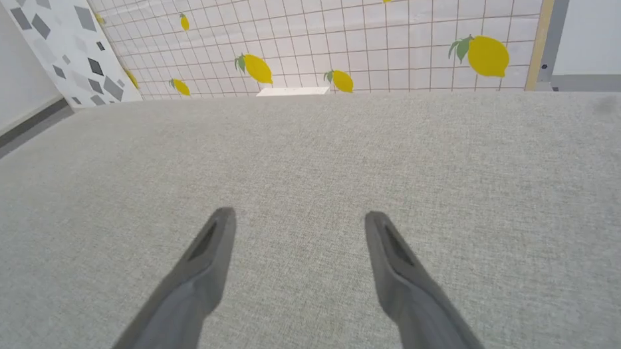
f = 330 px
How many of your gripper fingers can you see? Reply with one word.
Two

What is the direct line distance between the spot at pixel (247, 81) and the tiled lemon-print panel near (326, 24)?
approx. 31.3 centimeters

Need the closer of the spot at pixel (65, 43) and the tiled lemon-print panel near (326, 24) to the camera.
the tiled lemon-print panel near (326, 24)

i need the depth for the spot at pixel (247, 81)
approx. 100.4 centimeters

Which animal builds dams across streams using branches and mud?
The beaver.

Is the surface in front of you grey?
Yes, it's grey.

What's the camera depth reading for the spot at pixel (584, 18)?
approx. 77.0 centimeters

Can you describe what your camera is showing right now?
Two dark gripper fingers reach over a mostly bare grey surface, with a white grid-patterned panel printed with yellow lemons at the back.

